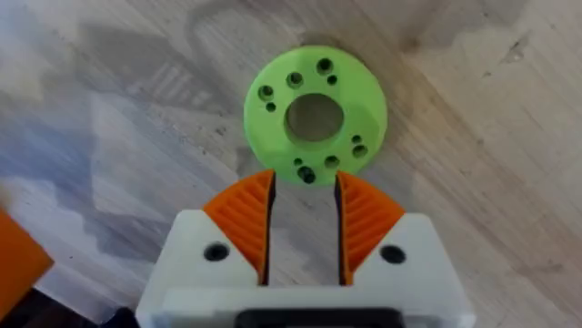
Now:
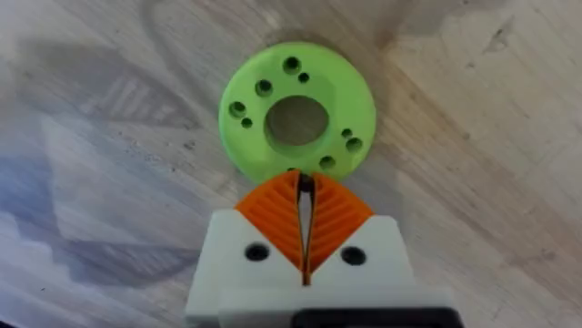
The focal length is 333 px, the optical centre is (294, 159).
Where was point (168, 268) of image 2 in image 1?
hidden
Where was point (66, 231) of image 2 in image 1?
[100, 203]
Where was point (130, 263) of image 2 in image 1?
[154, 239]
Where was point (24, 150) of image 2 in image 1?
[72, 124]
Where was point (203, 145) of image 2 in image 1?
[233, 131]
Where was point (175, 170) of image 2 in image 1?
[205, 153]
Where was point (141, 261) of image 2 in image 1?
[164, 238]
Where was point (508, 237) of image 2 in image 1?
[516, 244]
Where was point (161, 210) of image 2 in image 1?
[188, 191]
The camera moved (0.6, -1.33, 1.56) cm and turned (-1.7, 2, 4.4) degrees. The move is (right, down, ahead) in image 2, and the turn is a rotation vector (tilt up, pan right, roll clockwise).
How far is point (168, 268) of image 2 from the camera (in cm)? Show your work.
Same point in image 1: hidden, so can't triangulate
Depth by eye ≈ 25.6 cm
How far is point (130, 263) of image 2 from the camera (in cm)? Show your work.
Same point in image 1: (154, 239)
Lens distortion: small
Corrected for the turn = (154, 239) rotated by (1.7, -2, -4.4) degrees = (147, 241)
Shift in y = 241 - 263 = -22 px
Pixels from centre = 241 - 159 = 82 px
Depth = (focal length * move down - pixels from centre * move ahead) / shift = (333 * (-1.33) - 82 * 1.56) / (-22) = (-442.89 - 127.92) / (-22) = -570.81 / (-22) = 25.9 cm
